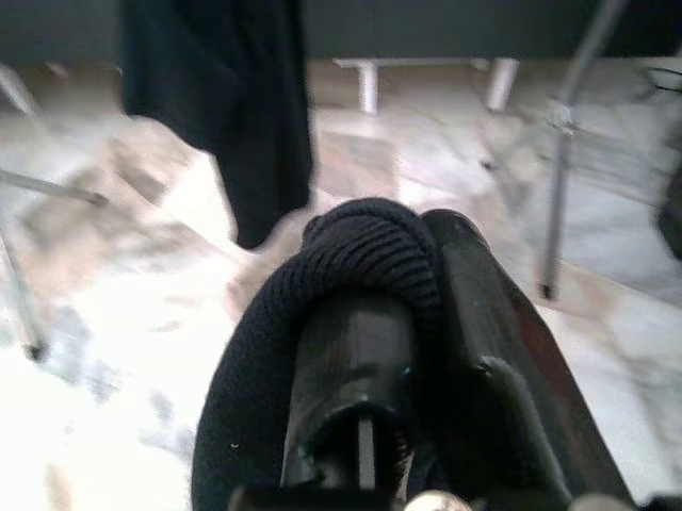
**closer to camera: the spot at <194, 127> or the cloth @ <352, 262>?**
The cloth @ <352, 262>.

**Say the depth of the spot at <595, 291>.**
35.6 in.

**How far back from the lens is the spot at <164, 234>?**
41.3 in.

